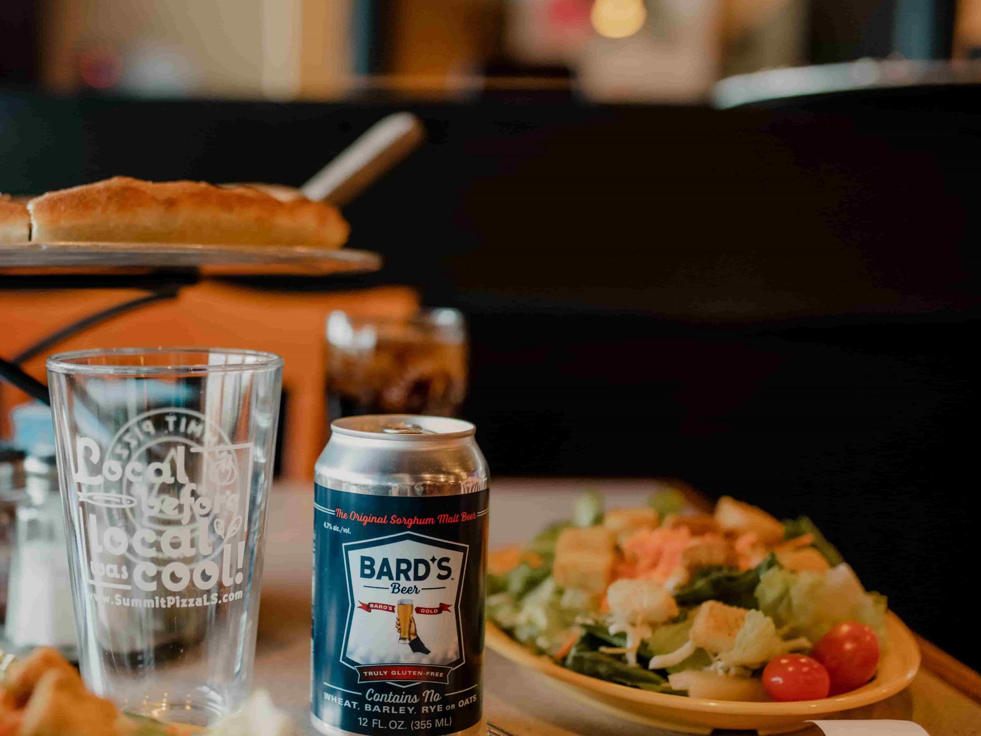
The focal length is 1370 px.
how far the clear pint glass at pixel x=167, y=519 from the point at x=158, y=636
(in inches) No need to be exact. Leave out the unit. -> 2
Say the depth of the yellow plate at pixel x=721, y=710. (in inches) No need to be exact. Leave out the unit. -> 21
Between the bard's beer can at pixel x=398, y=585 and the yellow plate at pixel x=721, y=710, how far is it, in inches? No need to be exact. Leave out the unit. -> 6
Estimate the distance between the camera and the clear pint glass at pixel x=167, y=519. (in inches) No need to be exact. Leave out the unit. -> 20
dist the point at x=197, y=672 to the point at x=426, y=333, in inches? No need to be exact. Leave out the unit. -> 17
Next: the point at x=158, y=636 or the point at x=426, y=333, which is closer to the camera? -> point at x=158, y=636
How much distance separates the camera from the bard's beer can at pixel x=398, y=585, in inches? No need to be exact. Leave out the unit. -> 20
